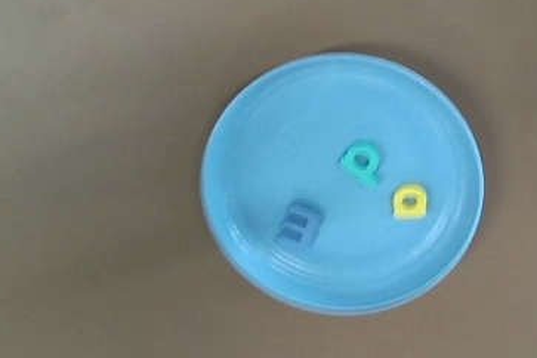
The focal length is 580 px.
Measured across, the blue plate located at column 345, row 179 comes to 19.6 cm.
